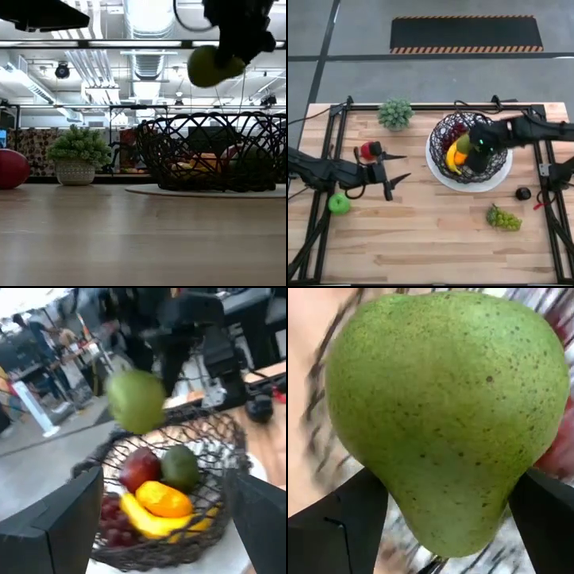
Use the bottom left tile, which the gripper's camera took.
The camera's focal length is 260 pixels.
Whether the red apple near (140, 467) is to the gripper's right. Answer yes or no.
no

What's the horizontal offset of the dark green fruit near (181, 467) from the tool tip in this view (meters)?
0.052 meters right

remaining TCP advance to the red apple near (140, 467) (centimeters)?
about 31.3 centimeters

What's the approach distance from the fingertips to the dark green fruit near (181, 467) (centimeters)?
about 27.4 centimeters

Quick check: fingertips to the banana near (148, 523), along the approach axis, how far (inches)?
about 7.9 inches

